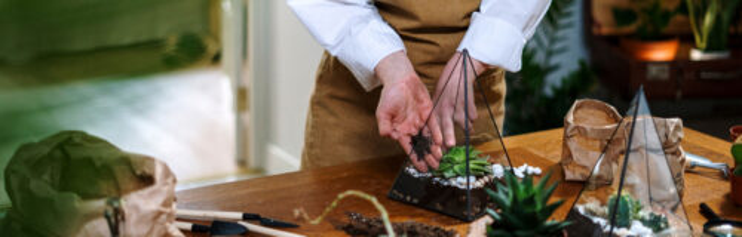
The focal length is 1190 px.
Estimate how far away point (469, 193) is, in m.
1.55
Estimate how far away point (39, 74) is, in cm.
71.4
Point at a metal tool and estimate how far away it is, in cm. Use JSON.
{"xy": [232, 217], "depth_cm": 150.8}
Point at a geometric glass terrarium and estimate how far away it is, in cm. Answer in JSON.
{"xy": [454, 165], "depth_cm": 158.1}
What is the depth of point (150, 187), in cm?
130.0
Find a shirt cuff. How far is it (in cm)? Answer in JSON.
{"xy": [368, 51], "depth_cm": 188.6}
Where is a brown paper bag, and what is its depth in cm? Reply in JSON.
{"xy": [597, 135], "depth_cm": 165.3}
